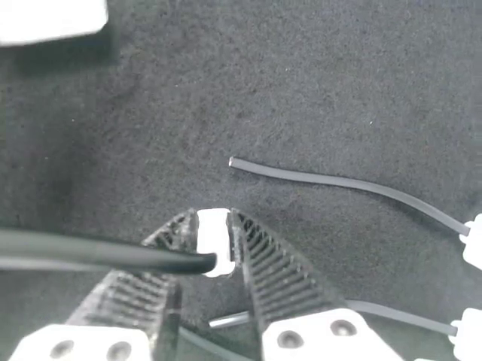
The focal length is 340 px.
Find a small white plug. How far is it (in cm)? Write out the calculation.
Location: (213, 242)
Endpoints: (196, 244), (229, 241)
Size in pixels = sqrt((229 - 196)^2 + (244 - 241)^2) = 33 px
Real size: about 1.1 cm
Depth = focal length * real size / size in pixels = 340 * 1.1 / 33 = 11.3 cm
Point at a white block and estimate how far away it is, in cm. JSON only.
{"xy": [52, 20], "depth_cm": 15.3}
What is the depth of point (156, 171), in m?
0.161
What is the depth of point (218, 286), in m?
0.162
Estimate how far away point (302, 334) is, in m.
0.076
